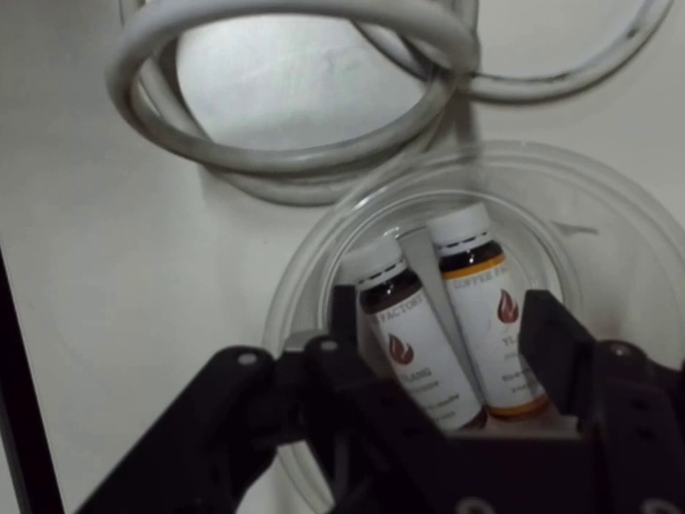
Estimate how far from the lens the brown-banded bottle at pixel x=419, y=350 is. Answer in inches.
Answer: Approximately 7.1 in.
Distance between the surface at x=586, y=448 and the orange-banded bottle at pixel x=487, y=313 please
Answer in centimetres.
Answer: Approximately 8.7 cm.
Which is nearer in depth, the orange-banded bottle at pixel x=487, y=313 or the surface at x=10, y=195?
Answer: The orange-banded bottle at pixel x=487, y=313.
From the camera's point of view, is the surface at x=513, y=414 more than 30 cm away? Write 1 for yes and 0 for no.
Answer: 0
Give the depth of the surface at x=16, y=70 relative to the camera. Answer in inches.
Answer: Approximately 8.0 in.
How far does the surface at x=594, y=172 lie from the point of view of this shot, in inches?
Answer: Approximately 7.9 in.
